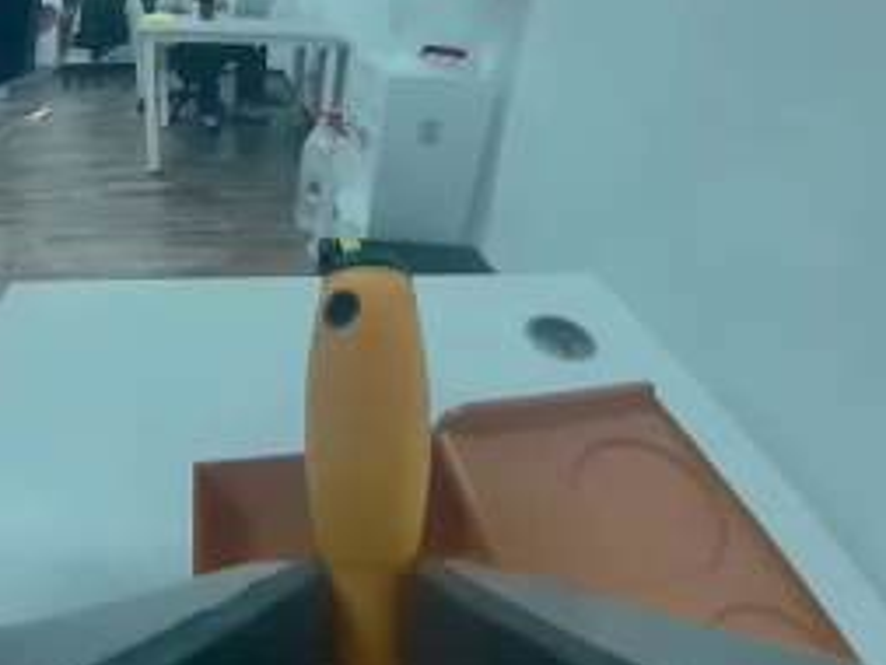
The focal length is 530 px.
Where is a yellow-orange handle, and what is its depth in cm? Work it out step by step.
Position in the image: (369, 358)
Edges: (309, 488), (425, 488)
Span in pixels = 425 - 309 = 116 px
True span ~ 2.4 cm
Depth = focal length * true span / span in pixels = 530 * 2.4 / 116 = 11.0 cm
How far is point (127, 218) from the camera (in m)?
2.170
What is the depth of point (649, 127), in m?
0.774
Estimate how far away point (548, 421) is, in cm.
26.6
